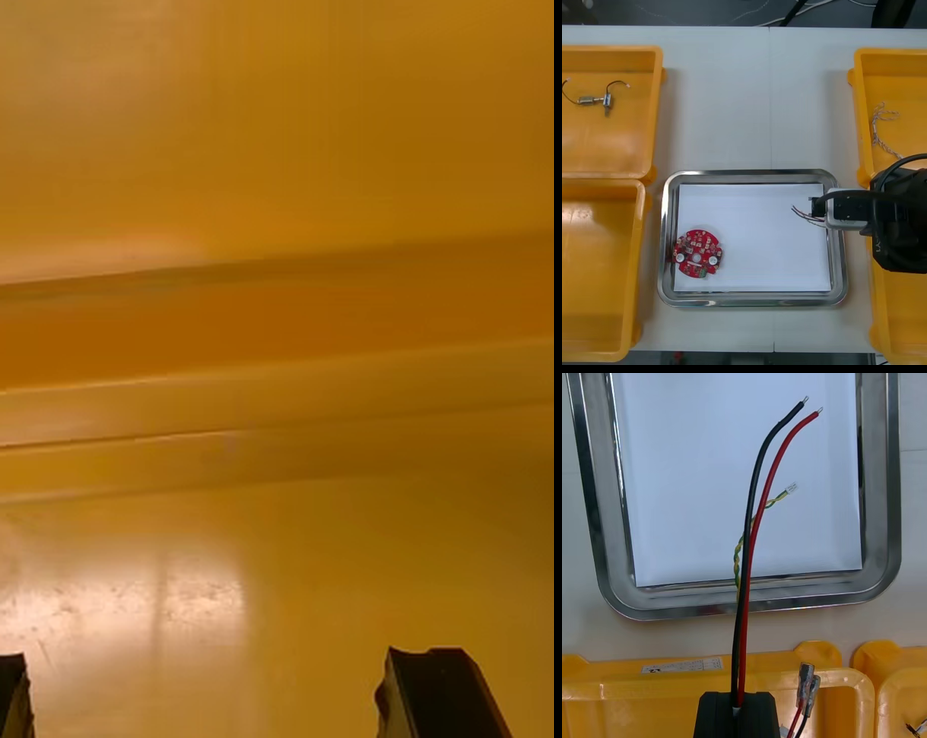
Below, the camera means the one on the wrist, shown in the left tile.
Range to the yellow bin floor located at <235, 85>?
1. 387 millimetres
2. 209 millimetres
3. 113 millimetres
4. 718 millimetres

2

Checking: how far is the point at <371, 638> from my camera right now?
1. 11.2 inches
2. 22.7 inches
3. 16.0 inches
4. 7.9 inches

1

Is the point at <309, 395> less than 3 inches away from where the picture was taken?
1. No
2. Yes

1

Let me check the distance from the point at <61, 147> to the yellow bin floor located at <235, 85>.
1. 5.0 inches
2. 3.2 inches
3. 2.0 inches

3

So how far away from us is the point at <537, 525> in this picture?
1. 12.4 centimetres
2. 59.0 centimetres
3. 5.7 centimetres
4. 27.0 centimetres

4

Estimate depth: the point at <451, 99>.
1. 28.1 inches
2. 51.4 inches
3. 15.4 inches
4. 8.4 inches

4

